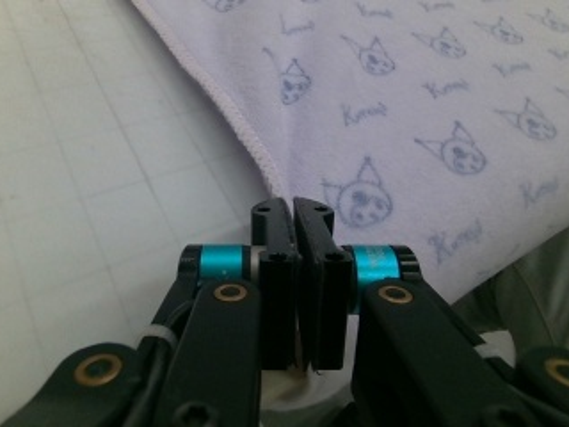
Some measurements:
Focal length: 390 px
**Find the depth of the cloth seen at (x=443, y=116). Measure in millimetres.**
168 millimetres.

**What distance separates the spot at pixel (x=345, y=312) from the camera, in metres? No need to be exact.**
0.08 metres.

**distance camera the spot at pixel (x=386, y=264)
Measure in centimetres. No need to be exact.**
8 centimetres.

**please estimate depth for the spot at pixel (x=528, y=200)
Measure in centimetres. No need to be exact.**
16 centimetres.

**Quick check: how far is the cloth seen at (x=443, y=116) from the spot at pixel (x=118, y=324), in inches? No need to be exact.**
6 inches.

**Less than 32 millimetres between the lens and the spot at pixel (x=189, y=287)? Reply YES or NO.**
NO.

